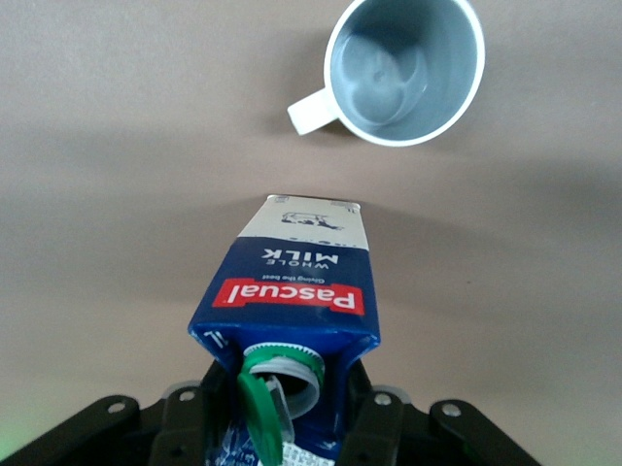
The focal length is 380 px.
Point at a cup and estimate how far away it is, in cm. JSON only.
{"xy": [404, 58], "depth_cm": 27.6}
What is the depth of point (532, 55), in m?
0.272
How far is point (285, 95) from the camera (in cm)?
28.6
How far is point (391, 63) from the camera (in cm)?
27.8
